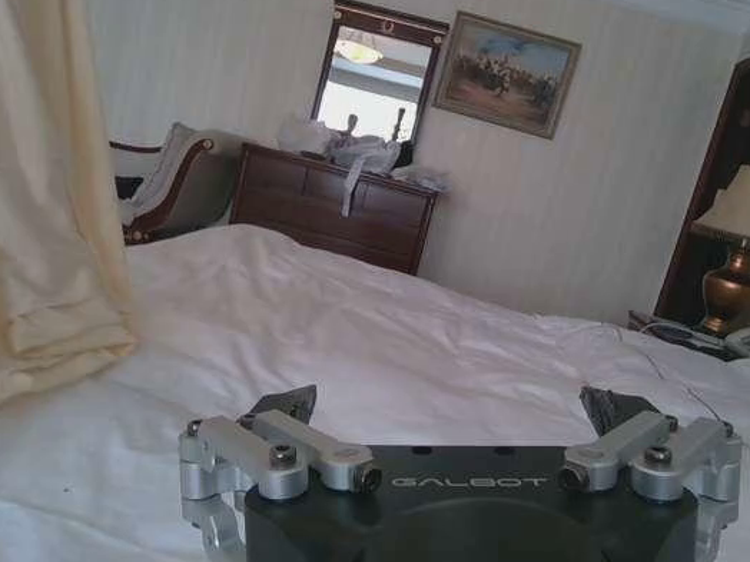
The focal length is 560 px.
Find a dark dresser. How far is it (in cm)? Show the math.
Position in the image: (291, 193)
Opposite edges: (240, 184), (425, 233)
Size in pixels = √((425 - 240)² + (233 - 184)²) = 191 px
True size ≈ 113.1 cm
Depth = focal length × true size / size in pixels = 560 × 113.1 / 191 = 331.6 cm
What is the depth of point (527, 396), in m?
0.937
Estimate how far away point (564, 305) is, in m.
3.751
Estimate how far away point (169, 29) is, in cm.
369.1
